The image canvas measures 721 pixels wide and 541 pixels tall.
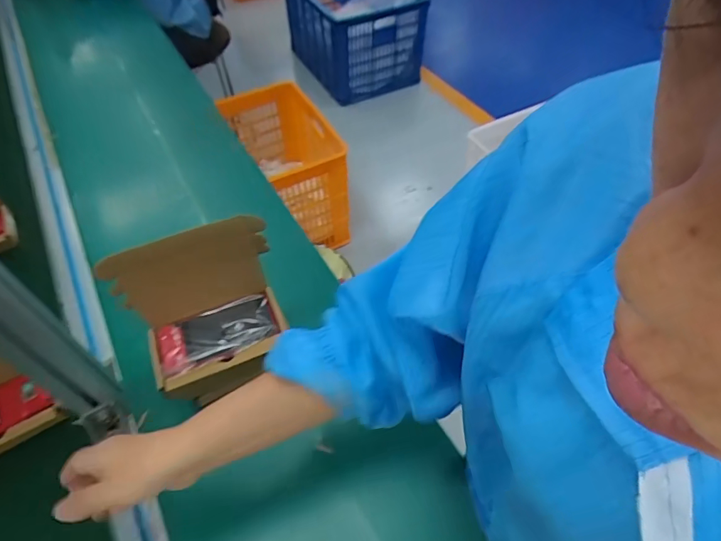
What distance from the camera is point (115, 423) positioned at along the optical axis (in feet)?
1.764

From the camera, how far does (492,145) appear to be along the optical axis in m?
1.629

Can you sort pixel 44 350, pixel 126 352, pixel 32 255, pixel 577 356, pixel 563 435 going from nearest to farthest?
pixel 577 356
pixel 563 435
pixel 44 350
pixel 126 352
pixel 32 255

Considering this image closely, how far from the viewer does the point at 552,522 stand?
0.239m

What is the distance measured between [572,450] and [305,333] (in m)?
0.229

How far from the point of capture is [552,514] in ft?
0.779

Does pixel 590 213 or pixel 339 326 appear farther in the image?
pixel 339 326

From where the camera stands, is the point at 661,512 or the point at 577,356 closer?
the point at 661,512

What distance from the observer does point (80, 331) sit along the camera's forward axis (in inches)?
25.09

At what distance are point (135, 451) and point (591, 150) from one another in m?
0.368

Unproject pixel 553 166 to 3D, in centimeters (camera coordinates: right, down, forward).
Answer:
(8.9, -4.8, 21.4)

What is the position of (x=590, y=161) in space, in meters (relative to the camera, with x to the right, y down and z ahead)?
(0.102, -0.048, 0.207)

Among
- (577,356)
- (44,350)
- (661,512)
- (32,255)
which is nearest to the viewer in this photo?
(661,512)

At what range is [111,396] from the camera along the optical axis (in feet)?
1.707

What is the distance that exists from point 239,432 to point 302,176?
4.036 feet

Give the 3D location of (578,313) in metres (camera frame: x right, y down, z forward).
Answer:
(0.095, 0.019, 0.203)

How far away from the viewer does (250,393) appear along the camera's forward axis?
36.4 cm

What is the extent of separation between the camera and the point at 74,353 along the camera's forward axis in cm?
46.4

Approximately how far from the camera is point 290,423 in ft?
1.229

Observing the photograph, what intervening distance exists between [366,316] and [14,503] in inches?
20.93

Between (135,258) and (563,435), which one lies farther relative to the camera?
(135,258)

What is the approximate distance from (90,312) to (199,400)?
0.233 metres

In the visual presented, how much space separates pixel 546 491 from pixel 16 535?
2.099 feet
